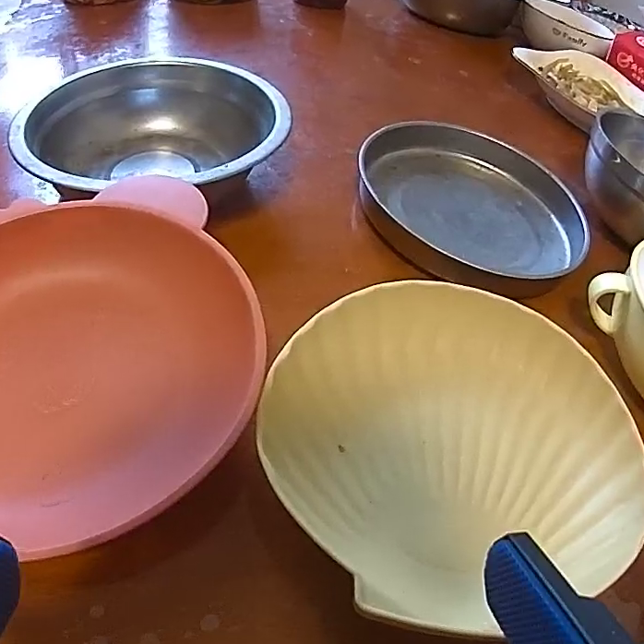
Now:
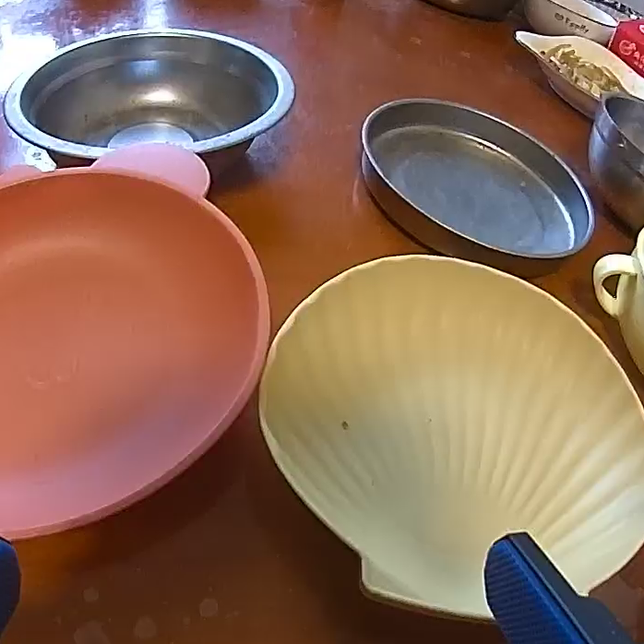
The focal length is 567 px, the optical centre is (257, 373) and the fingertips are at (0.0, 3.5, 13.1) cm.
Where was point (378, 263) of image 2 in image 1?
[374, 289]
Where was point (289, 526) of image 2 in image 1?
[288, 545]
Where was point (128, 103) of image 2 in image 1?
[131, 132]
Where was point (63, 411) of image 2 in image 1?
[70, 435]
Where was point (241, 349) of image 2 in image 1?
[239, 375]
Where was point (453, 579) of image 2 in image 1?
[448, 597]
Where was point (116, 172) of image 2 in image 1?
[117, 206]
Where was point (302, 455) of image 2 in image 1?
[298, 479]
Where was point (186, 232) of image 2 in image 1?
[186, 263]
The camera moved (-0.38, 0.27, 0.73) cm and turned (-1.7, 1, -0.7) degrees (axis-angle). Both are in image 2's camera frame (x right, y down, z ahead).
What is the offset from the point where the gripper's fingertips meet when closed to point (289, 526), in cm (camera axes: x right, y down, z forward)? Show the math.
Same point in image 1: (288, 545)
Lens distortion: small
Without the rotation = (288, 545) rotated by (1.7, -1, 0.7) degrees = (276, 527)
Disparity in x = 276 - 289 = -13 px
Pixels from centre = 276 - 257 = 19 px
Depth = (focal length × move right - pixels from centre × move ahead) / disparity = (567 × (-0.38) - 19 × 0.73) / (-13) = (-215.46 - 13.87) / (-13) = -229.33 / (-13) = 17.6 cm
Right of the camera ≈ 1.0 cm
Down from the camera ≈ 4.9 cm
Offset = (right, down, depth) - fingertips = (1.0, 4.9, 17.6) - (0.0, 3.5, 13.1) = (1.0, 1.4, 4.5) cm
Between the fingers? no
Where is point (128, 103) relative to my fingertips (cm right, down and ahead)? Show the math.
Same point in image 1: (131, 132)
Lens distortion: too large to triangulate
Estimated depth ≈ 30.1 cm
Right of the camera ≈ -7.6 cm
Down from the camera ≈ -15.9 cm
Offset = (right, down, depth) - fingertips = (-7.6, -15.9, 30.1) - (0.0, 3.5, 13.1) = (-7.6, -19.4, 17.0) cm
Between the fingers? no
